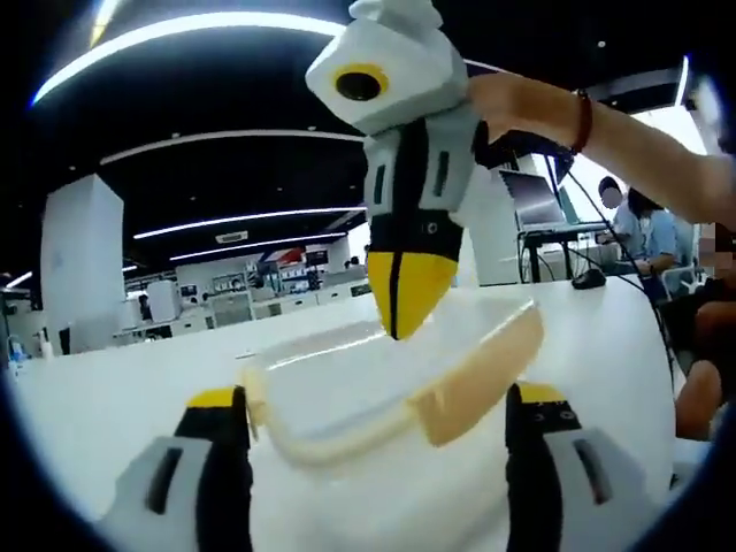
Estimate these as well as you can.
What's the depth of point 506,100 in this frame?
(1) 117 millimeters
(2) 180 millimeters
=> 1
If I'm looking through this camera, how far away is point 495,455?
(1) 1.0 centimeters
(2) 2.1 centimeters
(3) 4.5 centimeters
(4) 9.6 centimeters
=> 4
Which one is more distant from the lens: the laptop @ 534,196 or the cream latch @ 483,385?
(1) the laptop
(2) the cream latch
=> 1
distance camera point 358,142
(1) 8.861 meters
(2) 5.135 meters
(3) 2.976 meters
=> 3
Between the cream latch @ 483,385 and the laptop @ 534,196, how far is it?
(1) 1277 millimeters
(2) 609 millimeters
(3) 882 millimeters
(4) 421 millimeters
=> 3
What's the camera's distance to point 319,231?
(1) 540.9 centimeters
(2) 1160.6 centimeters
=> 1
